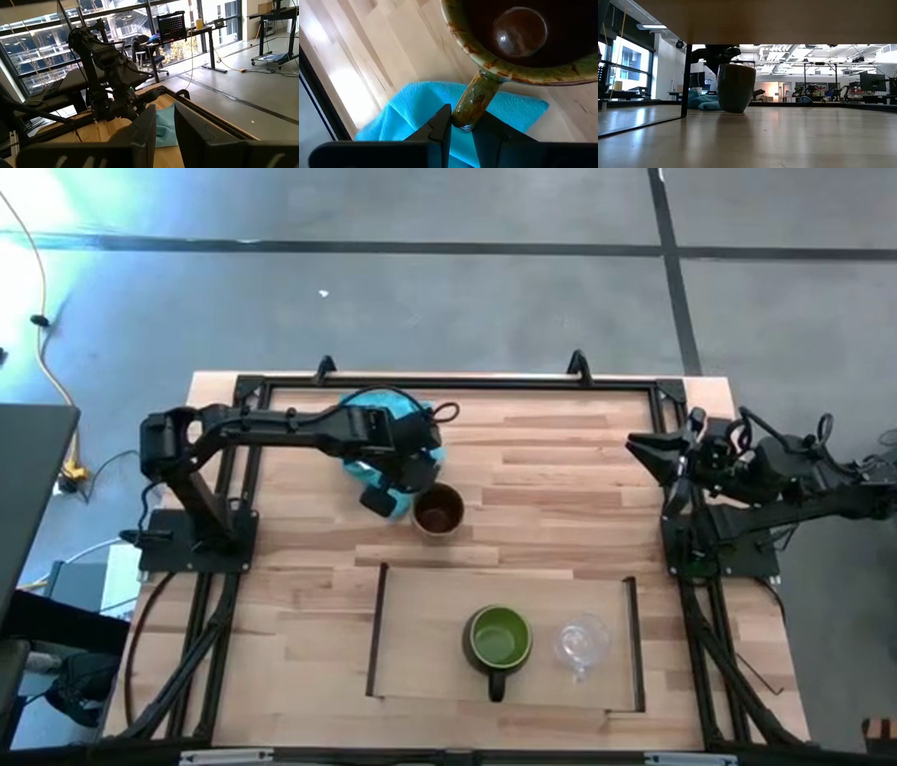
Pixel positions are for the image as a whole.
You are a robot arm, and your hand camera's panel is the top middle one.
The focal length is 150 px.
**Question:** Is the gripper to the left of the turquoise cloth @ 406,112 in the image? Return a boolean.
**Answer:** false

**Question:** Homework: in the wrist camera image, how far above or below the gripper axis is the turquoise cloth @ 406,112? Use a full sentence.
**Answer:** To line the gripper up with the turquoise cloth @ 406,112 in its own frame, it must move 1.4 in down.

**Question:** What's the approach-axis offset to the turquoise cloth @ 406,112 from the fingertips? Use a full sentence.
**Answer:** The turquoise cloth @ 406,112 lies ahead of the gripper tips, along the gripper axis, by 2.4 in.

